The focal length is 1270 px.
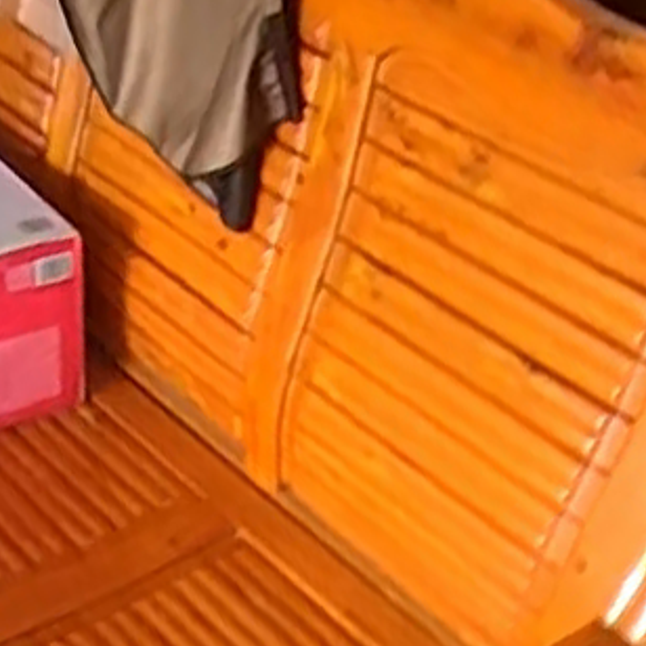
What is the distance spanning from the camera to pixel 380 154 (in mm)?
1270

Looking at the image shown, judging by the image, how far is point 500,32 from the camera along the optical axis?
1.117m

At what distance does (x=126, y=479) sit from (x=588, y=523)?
59.7 centimetres

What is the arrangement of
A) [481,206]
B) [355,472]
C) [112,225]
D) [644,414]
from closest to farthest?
1. [644,414]
2. [481,206]
3. [355,472]
4. [112,225]

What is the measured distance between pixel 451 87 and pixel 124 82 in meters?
0.522

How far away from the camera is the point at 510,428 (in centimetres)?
121.4

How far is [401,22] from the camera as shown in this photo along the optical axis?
120.7 cm

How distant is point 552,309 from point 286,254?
0.340 meters

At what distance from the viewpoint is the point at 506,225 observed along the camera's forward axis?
1.200 meters

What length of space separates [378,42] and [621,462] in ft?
1.521

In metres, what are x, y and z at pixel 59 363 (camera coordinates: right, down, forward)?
(-0.322, 0.050, 1.546)

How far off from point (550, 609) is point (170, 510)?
1.581ft

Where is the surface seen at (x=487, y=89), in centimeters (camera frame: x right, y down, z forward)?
(14.6, -20.6, 115.0)

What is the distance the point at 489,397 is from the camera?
4.015 ft

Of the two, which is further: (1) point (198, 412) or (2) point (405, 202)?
(1) point (198, 412)

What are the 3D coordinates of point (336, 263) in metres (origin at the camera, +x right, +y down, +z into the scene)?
(0.014, -0.061, 1.325)

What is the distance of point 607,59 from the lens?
1.032m

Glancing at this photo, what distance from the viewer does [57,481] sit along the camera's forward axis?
1.469 meters

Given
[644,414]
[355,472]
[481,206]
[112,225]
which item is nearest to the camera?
[644,414]

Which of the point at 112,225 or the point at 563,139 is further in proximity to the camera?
the point at 112,225

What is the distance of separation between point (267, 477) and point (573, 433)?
42.5 cm

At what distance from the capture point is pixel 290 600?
1.352 metres
